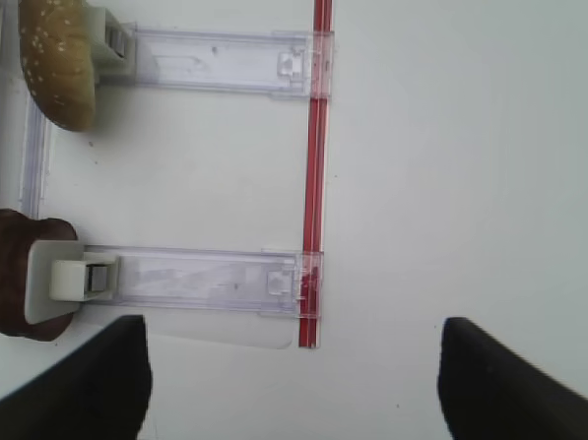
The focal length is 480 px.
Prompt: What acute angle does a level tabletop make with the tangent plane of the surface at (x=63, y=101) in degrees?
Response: 64 deg.

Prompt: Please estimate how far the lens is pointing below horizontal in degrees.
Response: 87 deg.

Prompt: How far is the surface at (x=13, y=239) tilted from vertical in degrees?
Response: 53 deg.

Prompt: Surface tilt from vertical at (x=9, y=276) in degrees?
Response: 78 deg.

